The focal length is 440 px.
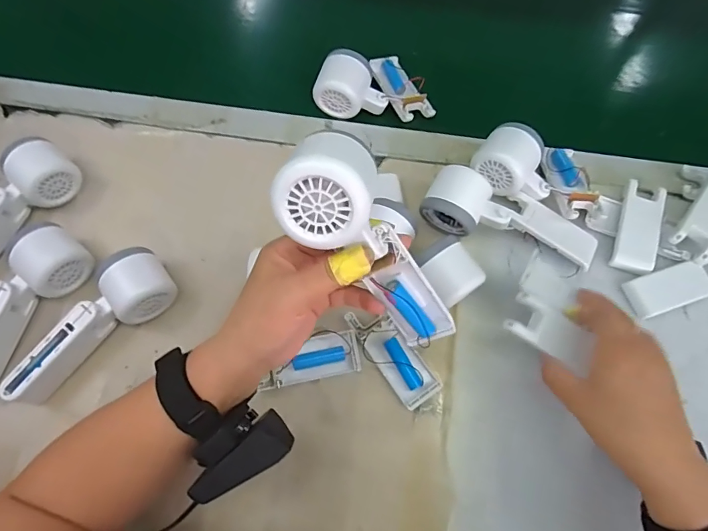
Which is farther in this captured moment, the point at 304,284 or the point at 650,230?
the point at 650,230

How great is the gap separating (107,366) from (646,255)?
1.780ft

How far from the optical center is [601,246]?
461mm

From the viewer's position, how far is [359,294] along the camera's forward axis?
0.322 m

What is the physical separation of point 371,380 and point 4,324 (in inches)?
13.55

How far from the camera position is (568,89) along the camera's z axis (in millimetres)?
570

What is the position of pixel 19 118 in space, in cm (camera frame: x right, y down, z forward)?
(-39.2, -17.3, 49.8)

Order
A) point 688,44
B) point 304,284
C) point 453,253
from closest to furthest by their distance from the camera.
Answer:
point 304,284
point 453,253
point 688,44

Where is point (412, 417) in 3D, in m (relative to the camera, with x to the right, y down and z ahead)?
(0.054, 0.140, 0.409)

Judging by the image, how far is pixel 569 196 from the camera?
449 millimetres

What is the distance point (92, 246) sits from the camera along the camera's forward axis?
459 millimetres

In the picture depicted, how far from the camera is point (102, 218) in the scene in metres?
0.472

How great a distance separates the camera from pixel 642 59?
530 millimetres

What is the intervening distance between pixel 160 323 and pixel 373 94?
34.3 centimetres

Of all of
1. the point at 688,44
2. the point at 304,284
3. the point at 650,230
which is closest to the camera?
the point at 304,284

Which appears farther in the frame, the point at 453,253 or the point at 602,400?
the point at 453,253

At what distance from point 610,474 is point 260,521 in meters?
0.298

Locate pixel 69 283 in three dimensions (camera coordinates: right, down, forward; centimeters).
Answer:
(-28.2, 1.8, 42.6)

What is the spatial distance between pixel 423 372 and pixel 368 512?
129 mm

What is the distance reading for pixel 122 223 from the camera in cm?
47.2

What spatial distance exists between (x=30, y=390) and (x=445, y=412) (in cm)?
37.5

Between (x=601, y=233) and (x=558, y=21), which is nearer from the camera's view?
(x=601, y=233)

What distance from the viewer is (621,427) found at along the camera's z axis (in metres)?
0.323
